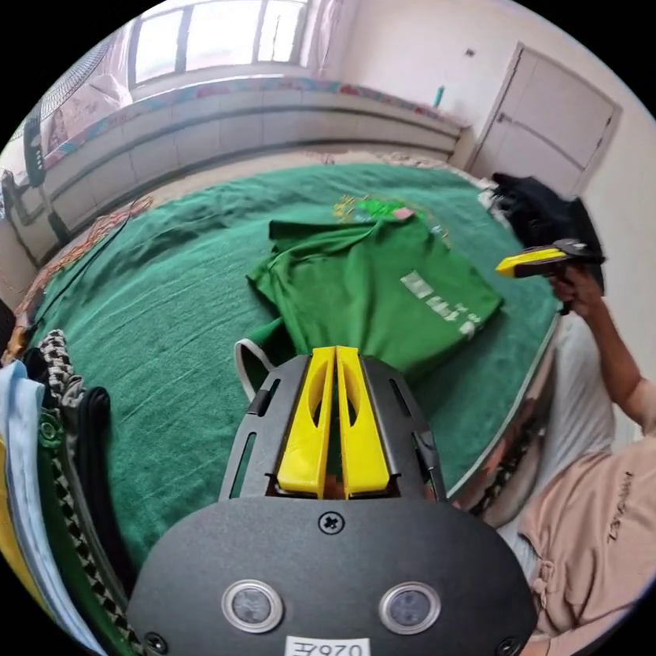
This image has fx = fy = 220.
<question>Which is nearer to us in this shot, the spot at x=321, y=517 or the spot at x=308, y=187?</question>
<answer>Of the spot at x=321, y=517 and the spot at x=308, y=187, the lower depth value goes to the spot at x=321, y=517.</answer>
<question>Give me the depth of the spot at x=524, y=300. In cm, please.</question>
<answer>The distance from the camera to the spot at x=524, y=300 is 44.6 cm.</answer>
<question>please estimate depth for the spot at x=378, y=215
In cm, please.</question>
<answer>The depth at the spot at x=378, y=215 is 53.9 cm.</answer>
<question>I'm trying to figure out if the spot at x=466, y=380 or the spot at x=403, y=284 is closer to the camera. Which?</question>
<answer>Out of the spot at x=466, y=380 and the spot at x=403, y=284, closest to the camera is the spot at x=466, y=380.</answer>
